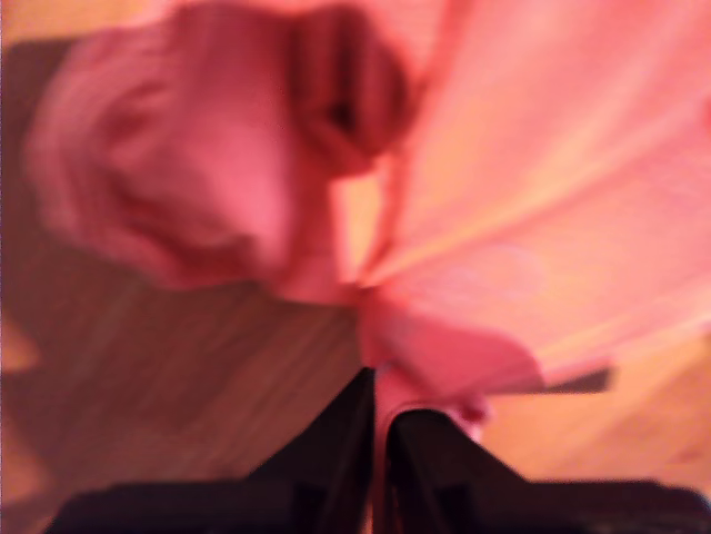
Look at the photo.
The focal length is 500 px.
depth from camera for pixel 512,452
I need it in cm. About 15.6 cm.
How far do you reckon pixel 283,378 is from pixel 7,305, in cm? About 7.8 cm.
Check whether the distance from the camera to pixel 251,444 exceeds 7 cm. Return a boolean. True
What's the camera's distance to pixel 7,305, in cm? About 13.8 cm.
What is the distance between the camera and pixel 628,355, in cm? About 13.9 cm.
If you stretched a string from pixel 682,402 straight to pixel 512,452, how long would it be, in cm? About 5.0 cm.
For this image, determine the depth of pixel 682,402. I need it in cm. About 14.5 cm.
